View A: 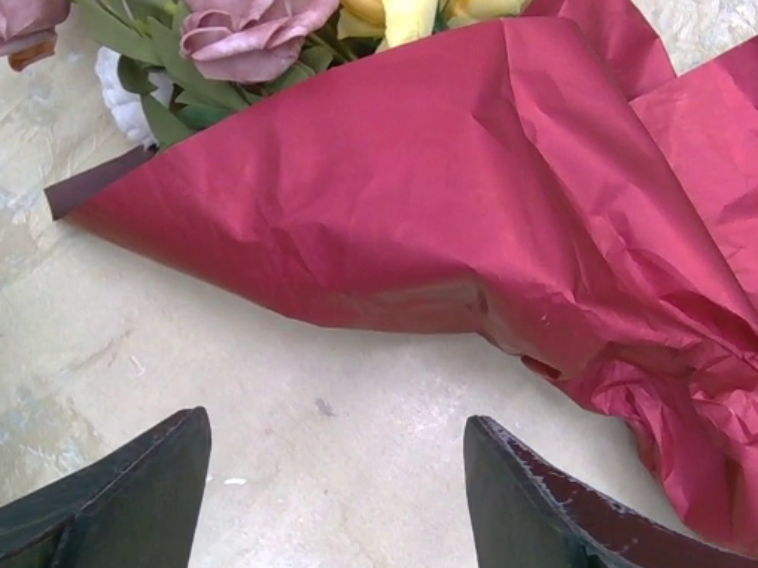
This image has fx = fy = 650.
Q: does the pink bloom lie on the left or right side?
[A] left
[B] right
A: [A]
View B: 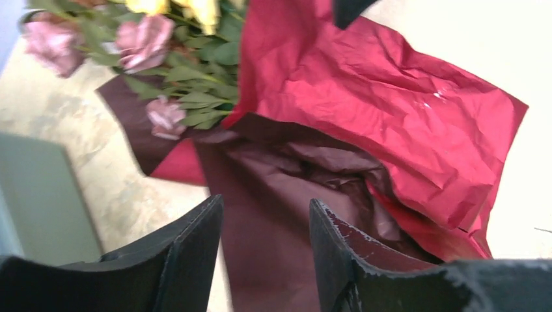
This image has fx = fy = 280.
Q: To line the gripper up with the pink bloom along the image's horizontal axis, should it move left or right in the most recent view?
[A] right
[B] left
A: [B]
